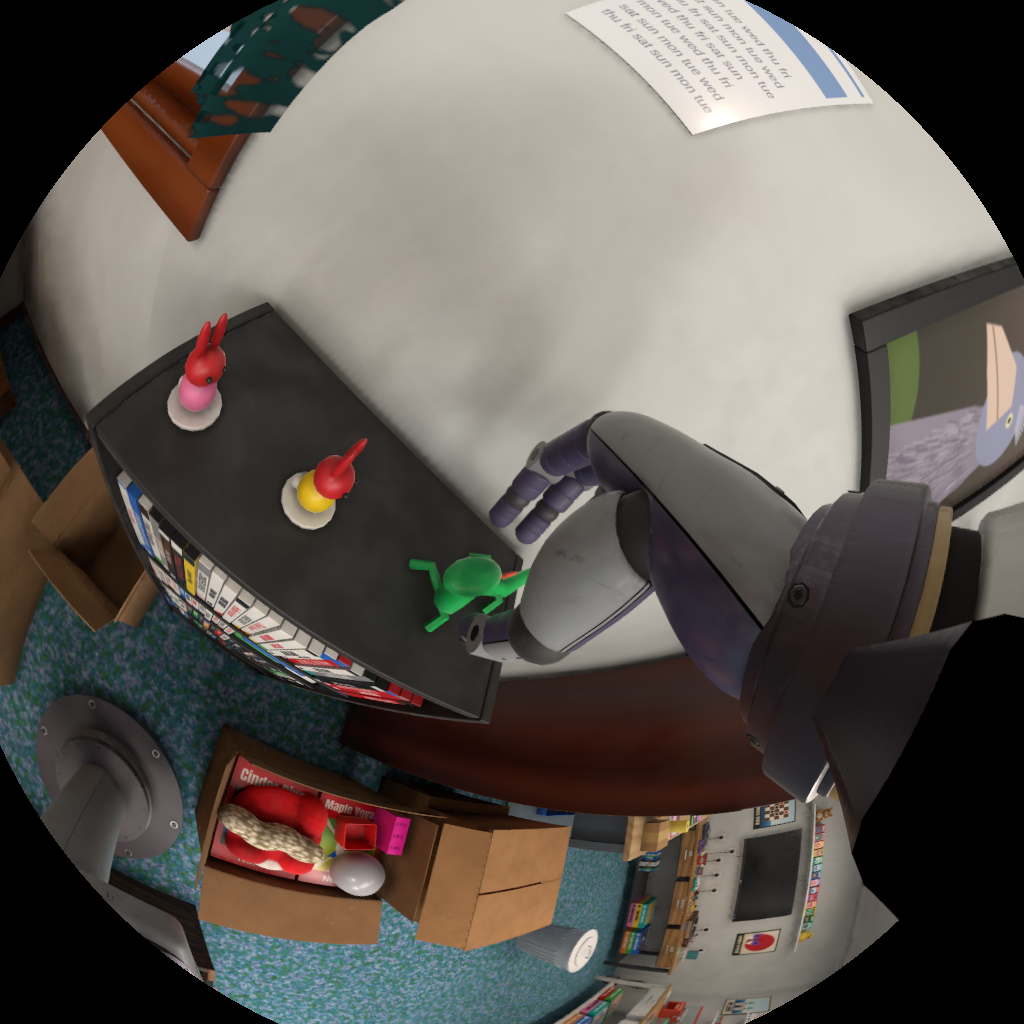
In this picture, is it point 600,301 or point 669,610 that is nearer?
point 669,610

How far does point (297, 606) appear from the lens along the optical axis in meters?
0.18

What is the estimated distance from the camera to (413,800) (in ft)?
2.77

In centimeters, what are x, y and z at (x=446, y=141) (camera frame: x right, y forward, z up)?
(-4.3, 12.4, 24.5)

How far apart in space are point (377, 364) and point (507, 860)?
1177mm

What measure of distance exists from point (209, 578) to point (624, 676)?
65.3 cm

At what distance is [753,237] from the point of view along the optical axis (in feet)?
0.43

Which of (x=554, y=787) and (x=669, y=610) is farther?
(x=554, y=787)

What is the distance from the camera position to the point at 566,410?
26.4 centimetres

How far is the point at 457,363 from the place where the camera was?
0.25m

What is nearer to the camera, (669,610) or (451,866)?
(669,610)

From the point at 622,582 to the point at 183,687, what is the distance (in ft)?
4.20

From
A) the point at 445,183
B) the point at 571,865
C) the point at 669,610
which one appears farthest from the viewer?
the point at 571,865

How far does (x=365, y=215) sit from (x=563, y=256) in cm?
15.1

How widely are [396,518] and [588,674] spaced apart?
545 mm

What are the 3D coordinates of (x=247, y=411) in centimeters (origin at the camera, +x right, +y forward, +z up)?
(-18.6, 18.0, 7.1)

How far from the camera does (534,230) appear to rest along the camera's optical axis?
6.65 inches

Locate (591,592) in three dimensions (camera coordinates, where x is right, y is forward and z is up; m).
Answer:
(0.020, 0.083, -0.021)

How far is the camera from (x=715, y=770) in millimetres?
344

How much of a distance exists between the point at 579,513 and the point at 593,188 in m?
0.21

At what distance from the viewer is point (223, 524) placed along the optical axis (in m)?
0.15

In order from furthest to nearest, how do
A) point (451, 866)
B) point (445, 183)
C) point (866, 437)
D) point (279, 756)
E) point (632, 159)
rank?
point (279, 756) > point (451, 866) > point (866, 437) > point (445, 183) > point (632, 159)

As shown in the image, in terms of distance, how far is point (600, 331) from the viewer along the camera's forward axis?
213mm
